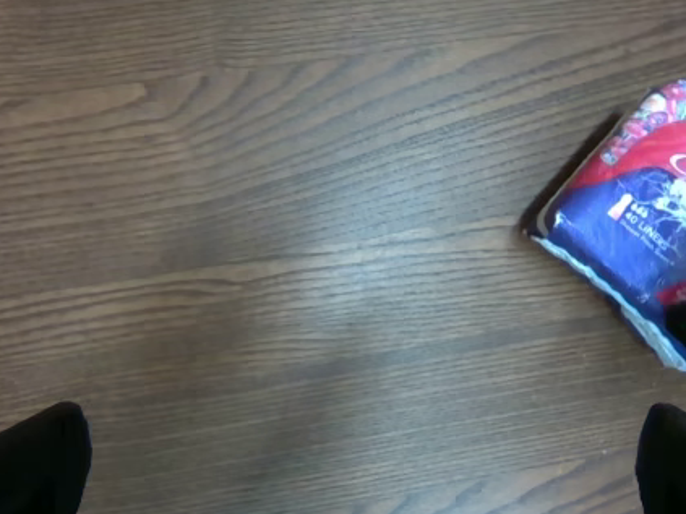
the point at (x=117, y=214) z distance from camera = 33cm
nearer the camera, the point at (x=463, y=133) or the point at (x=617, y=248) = The point at (x=617, y=248)
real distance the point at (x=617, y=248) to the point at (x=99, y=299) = 31cm
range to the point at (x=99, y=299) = 33cm
